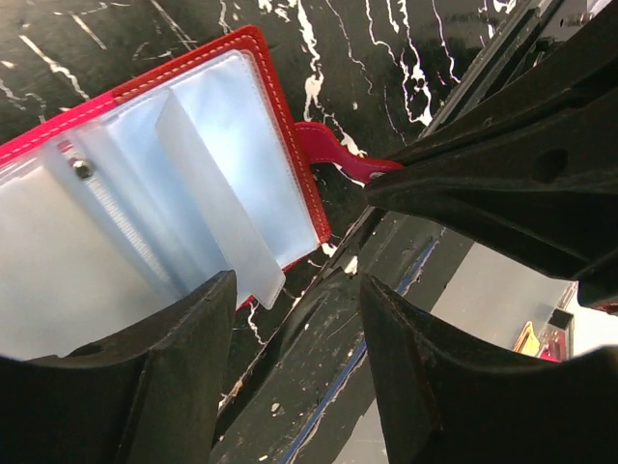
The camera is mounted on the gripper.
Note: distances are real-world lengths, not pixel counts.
Tell me the distance between point (133,221) and point (327,433).

~21.3 centimeters

Give me the range from the camera to point (391,199).

~14.6 centimeters

How far does point (212,110) lie from the point of view of this shot?

~13.3 centimeters

